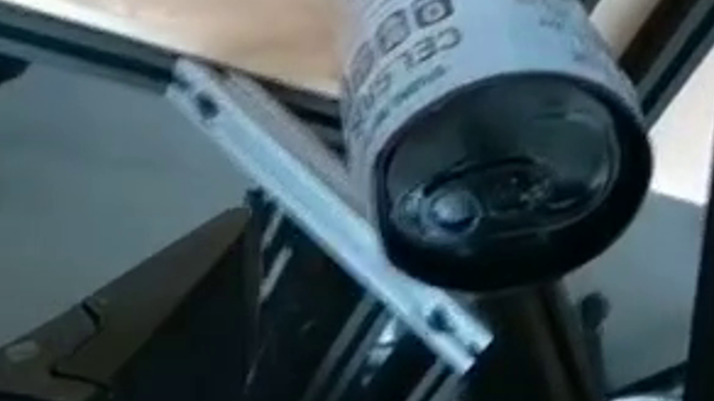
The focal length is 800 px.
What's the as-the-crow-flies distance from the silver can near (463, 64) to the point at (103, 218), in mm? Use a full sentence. The direct distance between the silver can near (463, 64) and the point at (103, 218) works out to 261 mm.
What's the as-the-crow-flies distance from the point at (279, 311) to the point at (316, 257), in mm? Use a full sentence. The direct distance between the point at (279, 311) and the point at (316, 257) works out to 42 mm.
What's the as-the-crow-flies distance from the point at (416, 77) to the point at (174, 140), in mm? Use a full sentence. The direct distance between the point at (416, 77) and the point at (174, 140) works out to 213 mm.
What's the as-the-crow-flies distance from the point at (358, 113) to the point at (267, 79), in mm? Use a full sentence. The direct distance between the point at (358, 113) and the point at (267, 79) works out to 177 mm.
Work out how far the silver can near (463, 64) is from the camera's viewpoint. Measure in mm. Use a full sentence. Seen from the camera, the silver can near (463, 64) lies at a depth of 126 mm.
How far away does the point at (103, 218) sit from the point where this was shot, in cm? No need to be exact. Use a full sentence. The point at (103, 218) is at a depth of 35 cm.
